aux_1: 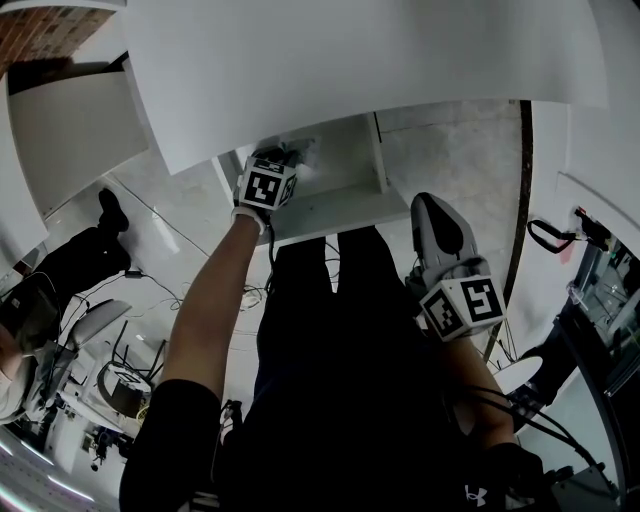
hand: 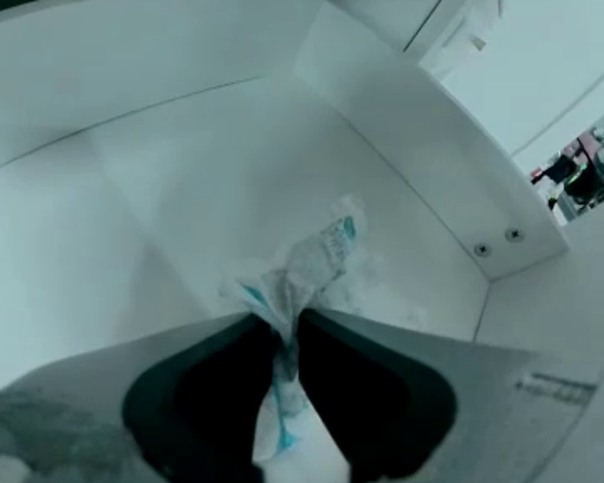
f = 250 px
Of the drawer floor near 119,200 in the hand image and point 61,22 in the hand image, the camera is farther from the drawer floor near 119,200 in the hand image.
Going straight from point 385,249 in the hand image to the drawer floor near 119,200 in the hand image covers 17.0 cm.
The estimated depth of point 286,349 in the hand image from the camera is 11.5 cm.
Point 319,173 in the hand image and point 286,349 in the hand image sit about 11.8 cm from each other.
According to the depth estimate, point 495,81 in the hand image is 37.0 cm from the camera.
